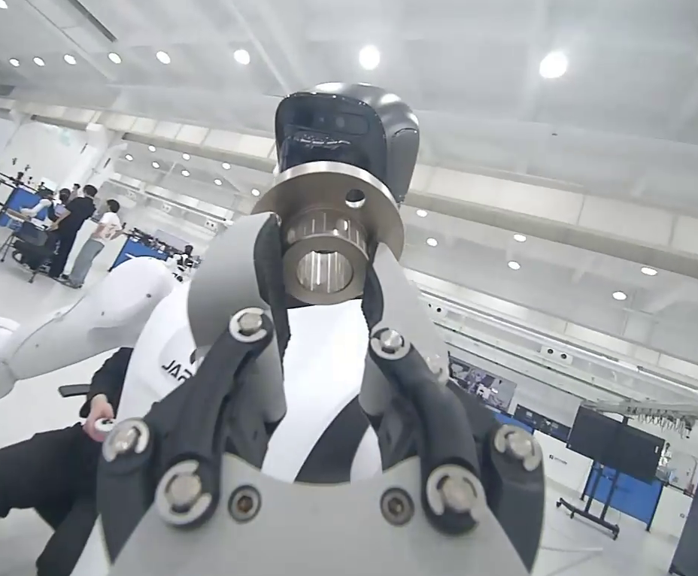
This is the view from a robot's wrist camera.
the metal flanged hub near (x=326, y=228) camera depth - 0.4 ft
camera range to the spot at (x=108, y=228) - 16.6 ft
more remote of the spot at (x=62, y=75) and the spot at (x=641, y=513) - the spot at (x=62, y=75)
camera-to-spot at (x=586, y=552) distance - 13.4 ft
